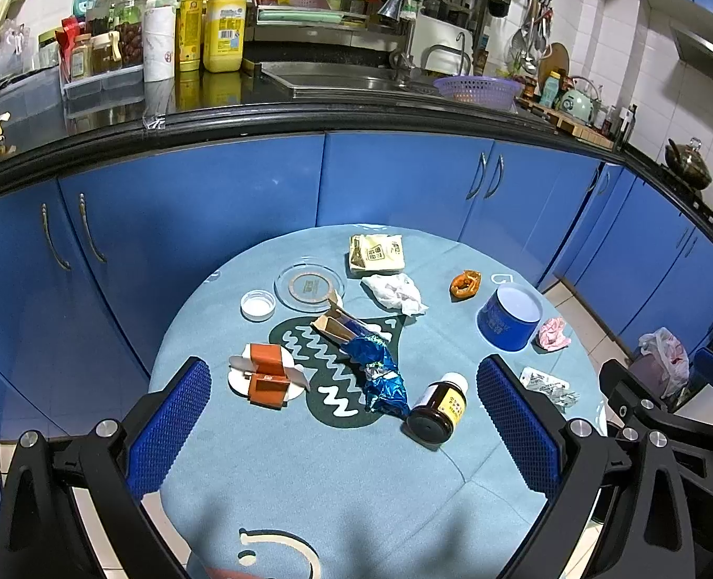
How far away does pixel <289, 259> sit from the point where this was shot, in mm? 438
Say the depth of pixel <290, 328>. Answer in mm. 354
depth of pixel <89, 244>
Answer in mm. 316
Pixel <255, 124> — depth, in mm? 349
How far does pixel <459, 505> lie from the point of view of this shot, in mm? 234
